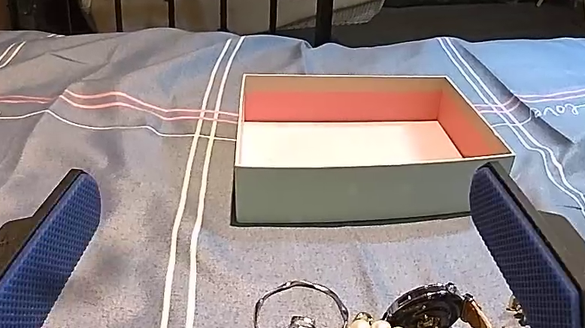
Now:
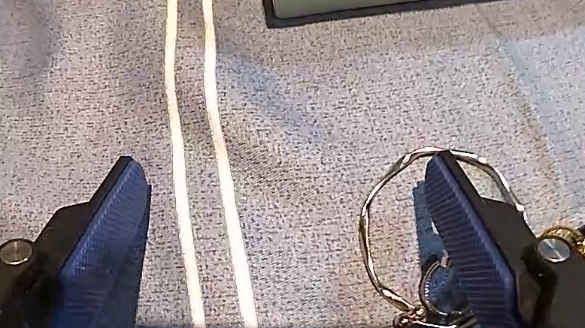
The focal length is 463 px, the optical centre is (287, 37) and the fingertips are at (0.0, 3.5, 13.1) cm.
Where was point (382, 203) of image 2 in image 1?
[269, 301]
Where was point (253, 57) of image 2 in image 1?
[219, 234]
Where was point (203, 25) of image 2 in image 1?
[196, 215]
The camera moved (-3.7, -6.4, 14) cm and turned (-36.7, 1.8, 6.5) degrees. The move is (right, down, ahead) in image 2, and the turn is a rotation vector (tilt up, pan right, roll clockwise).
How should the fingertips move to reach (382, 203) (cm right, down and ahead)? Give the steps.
In image 1: (269, 301)
Lens distortion: too large to triangulate
Estimated depth ≈ 12.4 cm
Right of the camera ≈ 2.7 cm
Down from the camera ≈ 4.7 cm
Offset = (right, down, depth) − fingertips = (2.7, 4.7, 12.4) − (0.0, 3.5, 13.1) = (2.7, 1.2, -0.7) cm
Is that point where the fingertips would close? maybe
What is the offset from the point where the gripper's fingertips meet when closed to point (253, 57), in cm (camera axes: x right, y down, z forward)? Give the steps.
In image 1: (219, 234)
Lens distortion: too large to triangulate
Estimated depth ≈ 15.5 cm
Right of the camera = (x − centre x) × depth / focal length = (253 − 287) × 15.5 / 463 = -1.1 cm
Down from the camera = (y − centre y) × depth / focal length = (57 − 37) × 15.5 / 463 = 0.7 cm
Offset = (right, down, depth) − fingertips = (-1.1, 0.7, 15.5) − (0.0, 3.5, 13.1) = (-1.1, -2.8, 2.4) cm
Is that point where the fingertips would close? no
